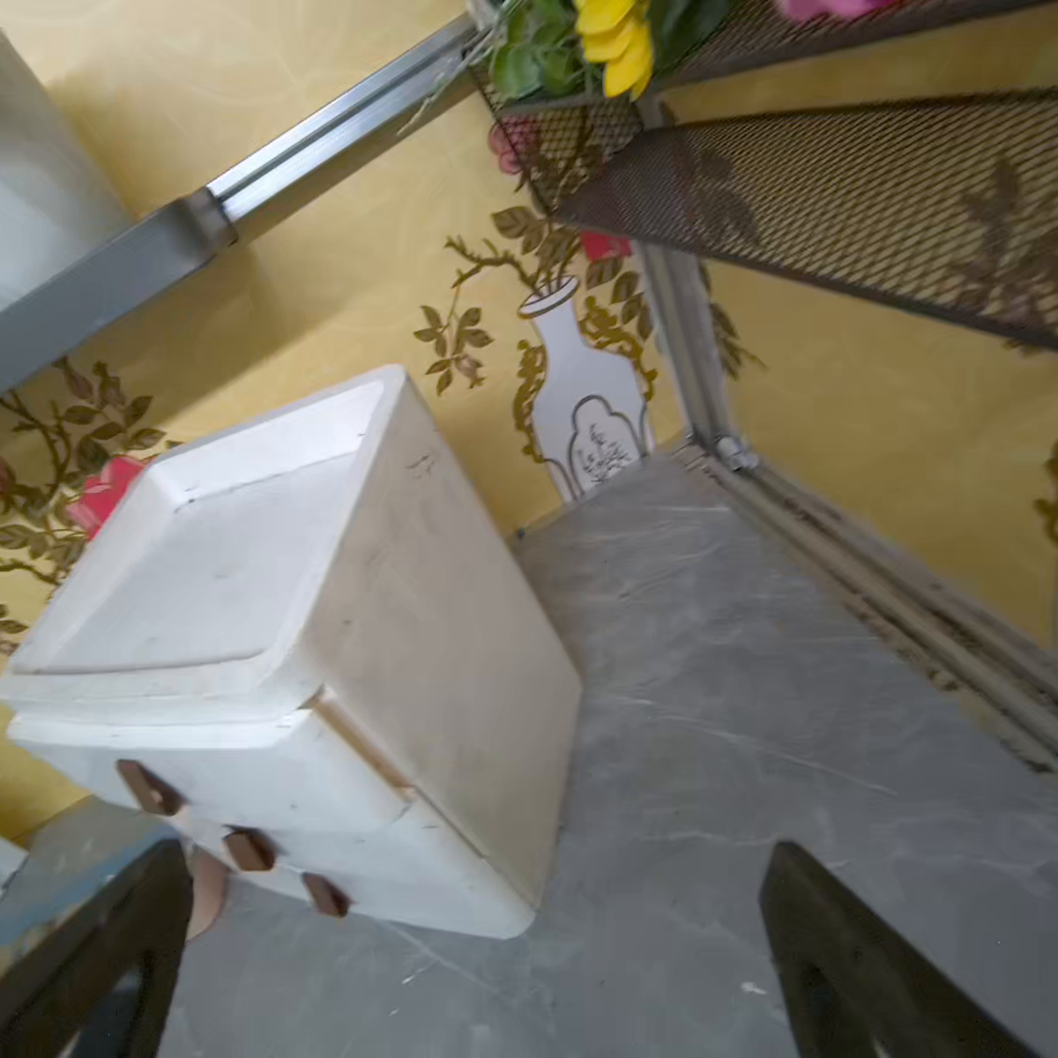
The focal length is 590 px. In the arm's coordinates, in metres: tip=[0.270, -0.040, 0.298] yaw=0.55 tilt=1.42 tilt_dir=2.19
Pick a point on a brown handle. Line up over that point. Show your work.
Brown handle: at (160, 799)
Where the gripper would land: below the image
Offset right in the image ≈ -0.232 m
Offset up in the image ≈ 0.129 m
Image right, in the arm's axes = (cos(yaw), sin(yaw)) = (cos(0.55), sin(0.55)) = (0.853, 0.523)
Image up, in the arm's axes = (-sin(yaw), cos(yaw)) = (-0.523, 0.853)
Move = offset right × image right + offset up × image up = -0.232 × (0.853, 0.523) + 0.129 × (-0.523, 0.853) = (-0.265, -0.011) m
Goal = tip + move = (0.270, -0.040) + (-0.265, -0.011) = (0.005, -0.051) m
Distance to move = √((-0.265)² + (-0.011)²) = 0.265 m
Already lined up (within 0.02 m)? 0.265 ≥ 0.02, so no
